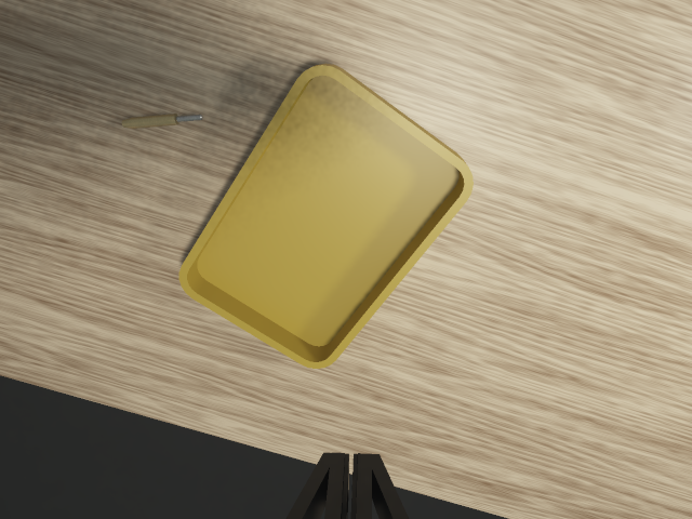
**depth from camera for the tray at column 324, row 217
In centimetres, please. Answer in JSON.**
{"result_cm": 38.8}

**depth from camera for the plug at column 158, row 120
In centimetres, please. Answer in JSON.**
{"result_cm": 36.3}

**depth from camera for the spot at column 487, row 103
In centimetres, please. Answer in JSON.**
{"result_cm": 35.4}

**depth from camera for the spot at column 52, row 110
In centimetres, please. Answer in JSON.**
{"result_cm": 37.2}

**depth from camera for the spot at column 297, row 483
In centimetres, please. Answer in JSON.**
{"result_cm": 146.8}

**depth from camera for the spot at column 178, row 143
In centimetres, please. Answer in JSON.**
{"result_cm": 37.6}

